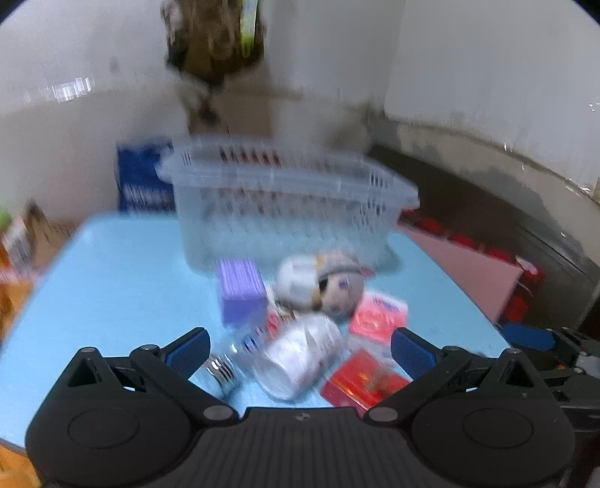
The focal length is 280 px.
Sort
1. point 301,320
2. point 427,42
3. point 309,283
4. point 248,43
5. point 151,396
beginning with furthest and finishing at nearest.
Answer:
point 427,42
point 248,43
point 309,283
point 301,320
point 151,396

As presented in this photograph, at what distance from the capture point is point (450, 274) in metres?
0.793

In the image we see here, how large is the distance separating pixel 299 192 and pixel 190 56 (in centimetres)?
63.1

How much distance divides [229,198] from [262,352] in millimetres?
152

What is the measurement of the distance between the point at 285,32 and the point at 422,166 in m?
0.797

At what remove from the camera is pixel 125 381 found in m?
0.083

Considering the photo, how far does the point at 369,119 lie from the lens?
121.7 cm

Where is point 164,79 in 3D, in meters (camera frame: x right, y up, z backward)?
(-0.448, 0.626, -0.691)

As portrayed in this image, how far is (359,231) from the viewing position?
1.001ft

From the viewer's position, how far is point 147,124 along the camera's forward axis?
0.752 metres

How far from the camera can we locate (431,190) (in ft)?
3.398

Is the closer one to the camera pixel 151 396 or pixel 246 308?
pixel 151 396

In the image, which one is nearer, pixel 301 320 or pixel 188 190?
pixel 301 320

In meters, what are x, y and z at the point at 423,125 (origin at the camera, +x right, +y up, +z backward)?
(0.561, 0.650, -1.063)

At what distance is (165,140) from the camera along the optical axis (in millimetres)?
817

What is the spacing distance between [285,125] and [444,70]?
77.1 centimetres

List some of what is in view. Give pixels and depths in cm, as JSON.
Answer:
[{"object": "blue table", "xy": [113, 285], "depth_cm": 26.2}]

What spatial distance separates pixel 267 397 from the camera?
0.194 m
